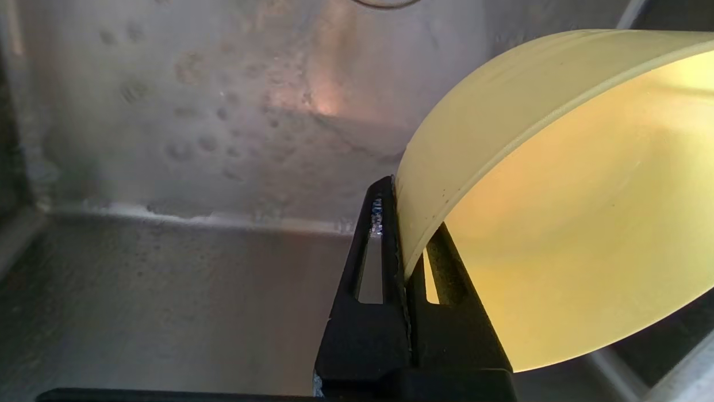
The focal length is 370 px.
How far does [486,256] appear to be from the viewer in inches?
6.74

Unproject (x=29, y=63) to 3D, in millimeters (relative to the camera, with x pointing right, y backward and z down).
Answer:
(-226, -257, -95)

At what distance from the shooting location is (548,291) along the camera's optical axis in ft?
0.540

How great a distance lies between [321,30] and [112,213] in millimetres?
238

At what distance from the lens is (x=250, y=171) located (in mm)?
348

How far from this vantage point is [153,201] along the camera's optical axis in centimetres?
33.2

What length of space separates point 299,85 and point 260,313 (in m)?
0.194

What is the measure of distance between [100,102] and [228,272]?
0.542 ft

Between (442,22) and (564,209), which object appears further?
(442,22)

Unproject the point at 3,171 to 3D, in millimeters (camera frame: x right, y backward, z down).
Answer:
(-238, -250, -20)

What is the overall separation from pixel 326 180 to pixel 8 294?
25.6cm

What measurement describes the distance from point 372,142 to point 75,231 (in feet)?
0.879

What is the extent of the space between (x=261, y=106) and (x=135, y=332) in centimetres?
20.0

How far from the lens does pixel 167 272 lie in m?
0.303

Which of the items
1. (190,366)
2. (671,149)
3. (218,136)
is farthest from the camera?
(218,136)

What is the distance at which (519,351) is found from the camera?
0.153m

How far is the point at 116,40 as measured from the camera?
269mm

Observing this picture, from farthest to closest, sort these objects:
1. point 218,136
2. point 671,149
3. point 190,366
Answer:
point 218,136 > point 190,366 > point 671,149

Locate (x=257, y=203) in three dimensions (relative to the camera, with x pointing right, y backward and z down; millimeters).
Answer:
(-96, -364, 2)

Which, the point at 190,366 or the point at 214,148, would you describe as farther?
the point at 214,148

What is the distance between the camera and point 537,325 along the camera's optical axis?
159 millimetres

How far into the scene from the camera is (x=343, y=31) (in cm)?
31.3
